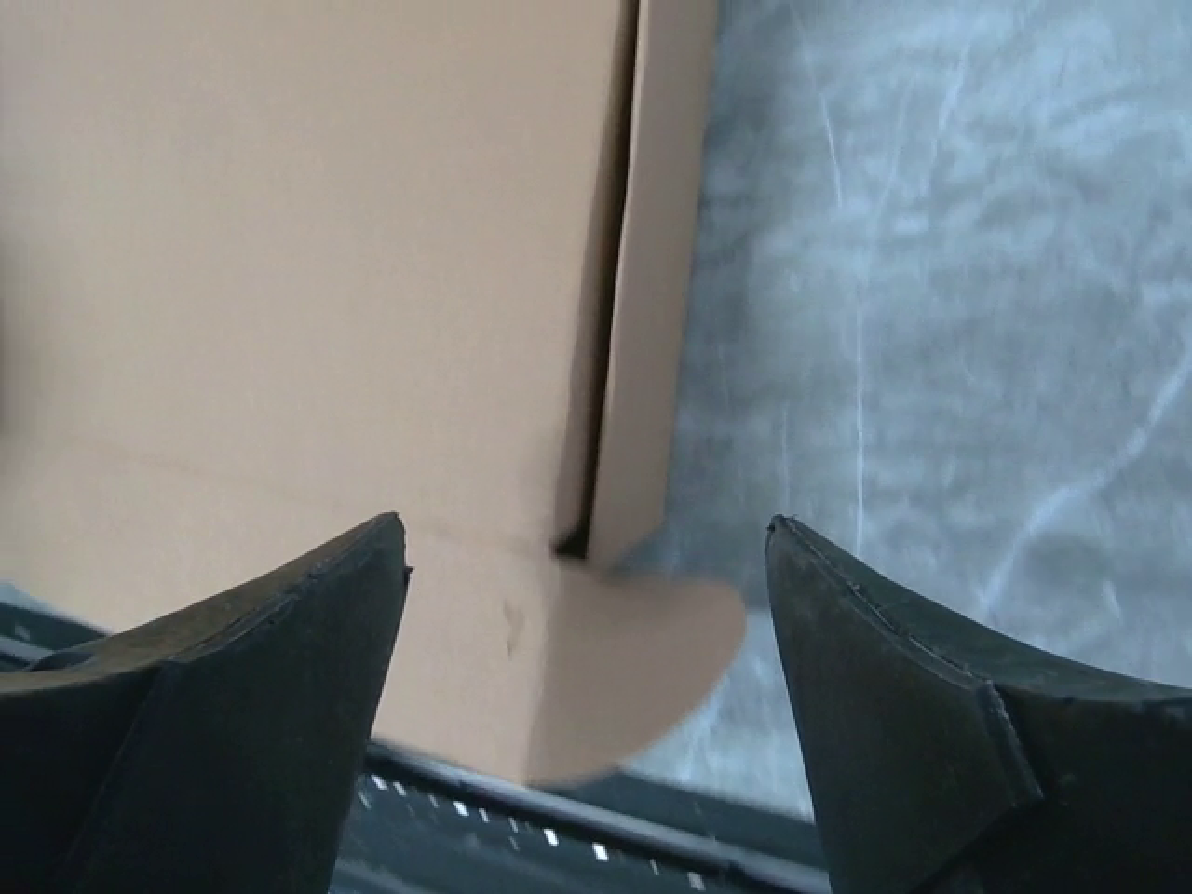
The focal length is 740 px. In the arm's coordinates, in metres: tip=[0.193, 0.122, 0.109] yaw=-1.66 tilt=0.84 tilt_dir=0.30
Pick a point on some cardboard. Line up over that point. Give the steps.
Cardboard: at (345, 261)
Going straight down, the gripper lands at: (720, 465)
Offset right in the picture ≈ -0.090 m
Offset up in the picture ≈ 0.063 m
Picture right, in the arm's axes = (cos(yaw), sin(yaw)) = (cos(-1.66), sin(-1.66)) = (-0.089, -0.996)
Picture up, in the arm's axes = (-sin(yaw), cos(yaw)) = (0.996, -0.089)
Move = offset right × picture right + offset up × picture up = -0.090 × (-0.089, -0.996) + 0.063 × (0.996, -0.089) = (0.071, 0.084) m
New position = tip + move = (0.193, 0.122) + (0.071, 0.084) = (0.264, 0.206) m
Length of the move = √(0.071² + 0.084²) = 0.110 m
Already lined up (within 0.02 m)? 0.110 ≥ 0.02, so no
